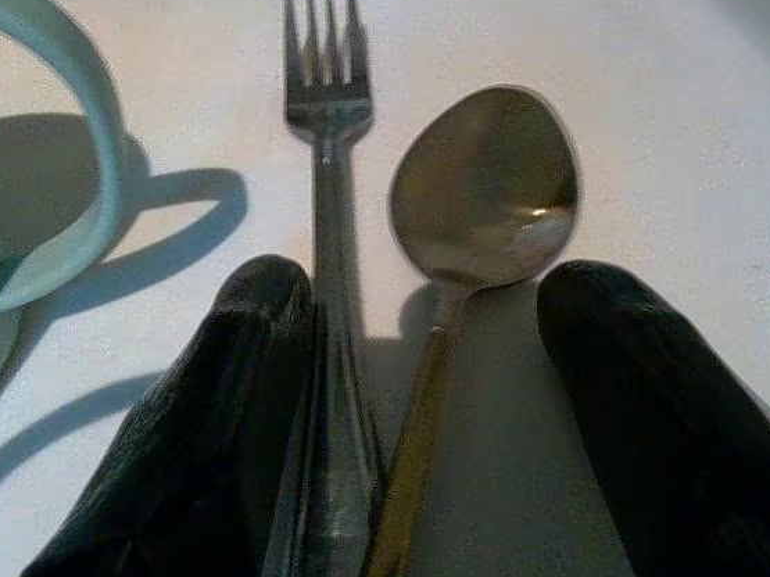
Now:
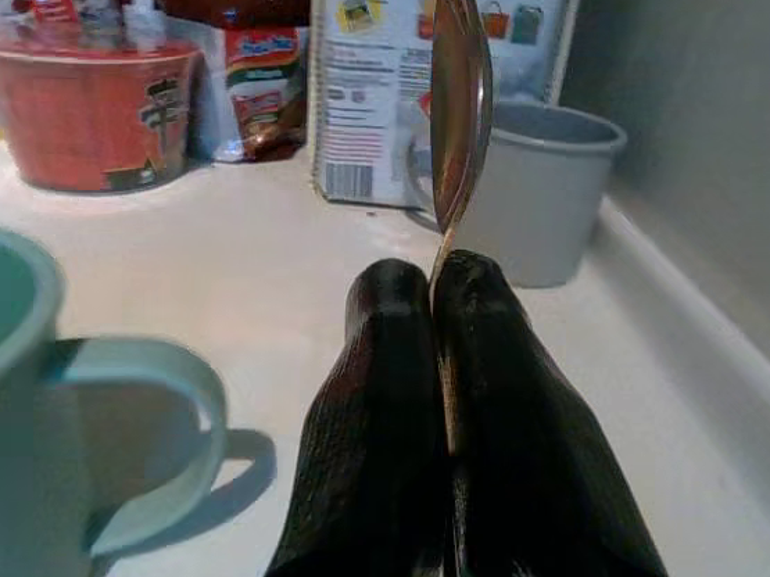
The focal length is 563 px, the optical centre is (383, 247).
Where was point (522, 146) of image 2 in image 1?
out of view
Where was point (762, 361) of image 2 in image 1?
out of view
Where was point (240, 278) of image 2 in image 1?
[192, 14]
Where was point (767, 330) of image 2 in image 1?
out of view
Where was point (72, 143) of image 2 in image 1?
out of view
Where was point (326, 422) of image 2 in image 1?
on the gripper
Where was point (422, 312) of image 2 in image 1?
on the gripper
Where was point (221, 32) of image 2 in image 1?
out of view
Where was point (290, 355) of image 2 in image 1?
[259, 86]
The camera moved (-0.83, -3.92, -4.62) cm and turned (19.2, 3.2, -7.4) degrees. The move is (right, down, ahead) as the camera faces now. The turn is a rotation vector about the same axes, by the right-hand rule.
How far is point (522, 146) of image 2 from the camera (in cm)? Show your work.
In image 1: out of view, so can't triangulate
Estimated depth ≈ 26.1 cm
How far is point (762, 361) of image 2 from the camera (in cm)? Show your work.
In image 1: out of view, so can't triangulate
Estimated depth ≈ 19.6 cm
